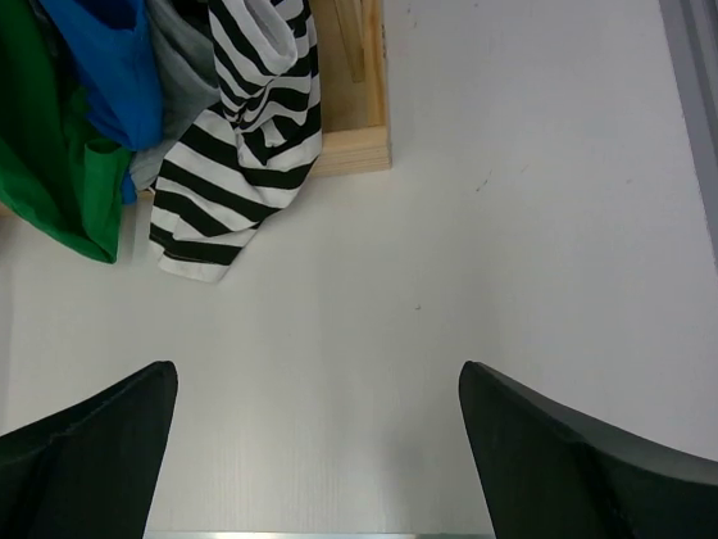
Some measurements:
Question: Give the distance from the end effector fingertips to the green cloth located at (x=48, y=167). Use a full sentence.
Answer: From the fingertips, the distance to the green cloth comes to 37.3 centimeters.

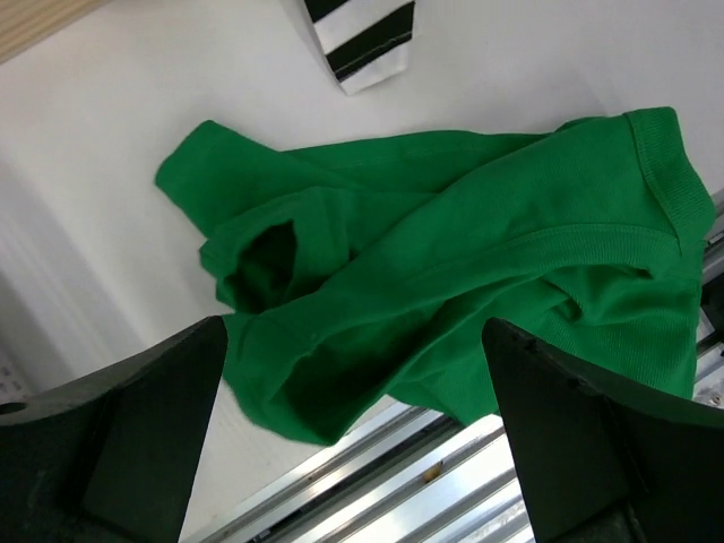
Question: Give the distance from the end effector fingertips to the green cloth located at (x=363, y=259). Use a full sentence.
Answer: From the fingertips, the distance to the green cloth comes to 9.6 centimeters.

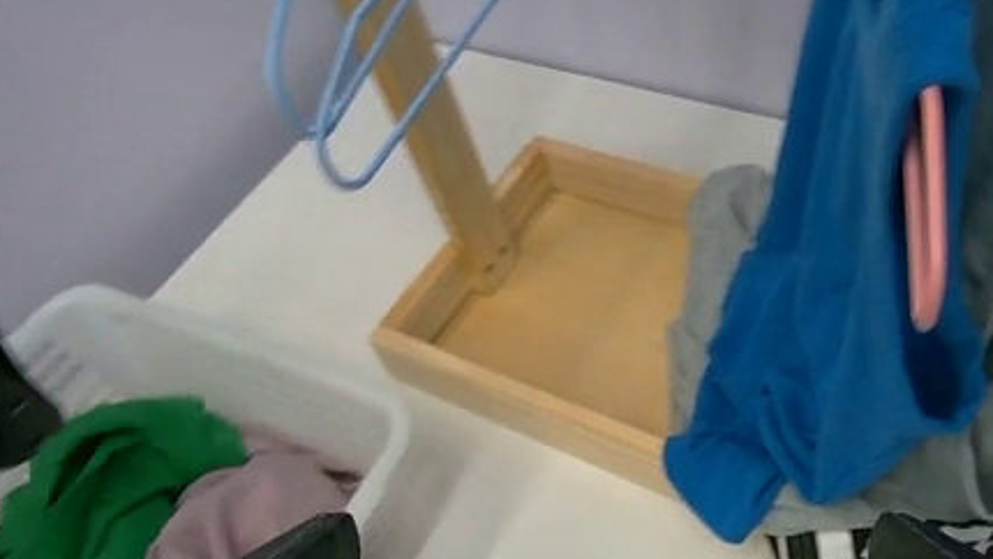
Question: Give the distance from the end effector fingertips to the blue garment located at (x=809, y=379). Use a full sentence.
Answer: From the fingertips, the distance to the blue garment comes to 41.3 centimeters.

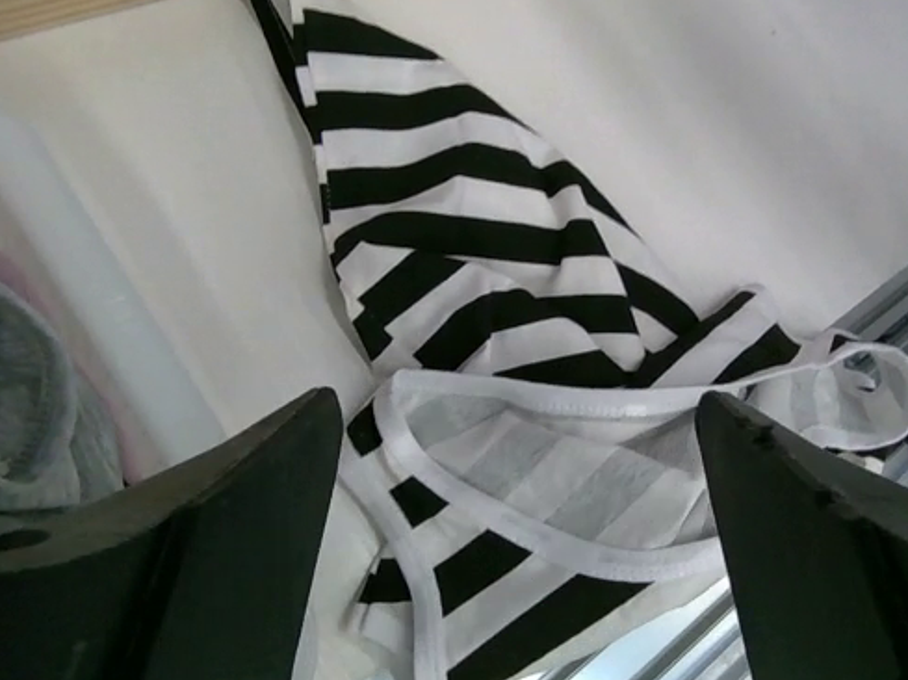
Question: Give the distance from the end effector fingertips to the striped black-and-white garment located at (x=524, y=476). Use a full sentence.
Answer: From the fingertips, the distance to the striped black-and-white garment located at (x=524, y=476) comes to 16.2 centimeters.

